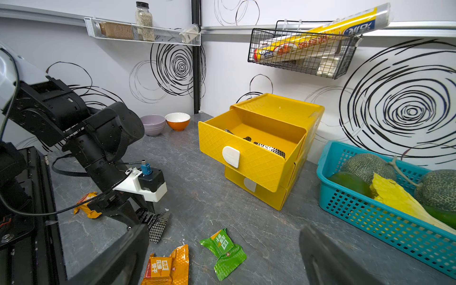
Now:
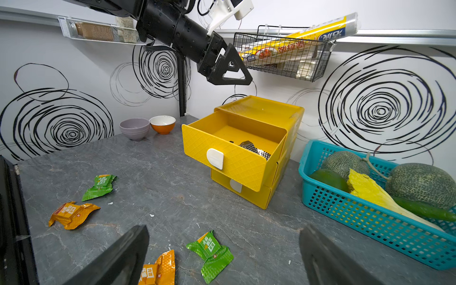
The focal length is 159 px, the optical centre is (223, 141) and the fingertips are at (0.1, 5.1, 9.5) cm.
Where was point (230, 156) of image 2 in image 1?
[246, 155]
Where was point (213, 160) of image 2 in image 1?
[229, 158]
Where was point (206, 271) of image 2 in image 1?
[219, 268]
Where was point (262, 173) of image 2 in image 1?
[280, 173]
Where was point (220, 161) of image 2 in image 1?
[235, 160]
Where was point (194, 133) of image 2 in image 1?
[210, 130]
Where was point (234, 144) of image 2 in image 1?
[251, 143]
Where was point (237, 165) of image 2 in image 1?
[254, 164]
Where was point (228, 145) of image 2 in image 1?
[244, 144]
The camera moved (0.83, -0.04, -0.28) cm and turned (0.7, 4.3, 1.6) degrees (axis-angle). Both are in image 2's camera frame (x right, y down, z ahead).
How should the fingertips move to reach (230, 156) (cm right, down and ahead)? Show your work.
Match in image 1: (246, 155)
Lens distortion: small
Without the rotation = (246, 155) rotated by (-0.7, -4.3, -1.6) degrees = (234, 156)
Disparity in x = 234 - 230 = 4 px, too small to triangulate
Depth by eye ≈ 28.2 cm
Right of the camera ≈ 1.2 cm
Down from the camera ≈ 2.5 cm
From the fingertips = (right, down, depth) - fingertips = (1.2, 2.5, 28.2) - (0.1, 5.1, 9.5) = (1.1, -2.6, 18.7) cm
Between the fingers? no
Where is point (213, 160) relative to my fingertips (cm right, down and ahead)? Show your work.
Match in image 1: (229, 158)
Lens distortion: small
Without the rotation = (229, 158) rotated by (-0.7, -4.3, -1.6) degrees = (218, 160)
Disparity in x = 218 - 213 = 5 px, too small to triangulate
Depth by eye ≈ 29.7 cm
Right of the camera ≈ -1.8 cm
Down from the camera ≈ 3.2 cm
From the fingertips = (right, down, depth) - fingertips = (-1.8, 3.2, 29.7) - (0.1, 5.1, 9.5) = (-1.9, -1.9, 20.2) cm
Between the fingers? no
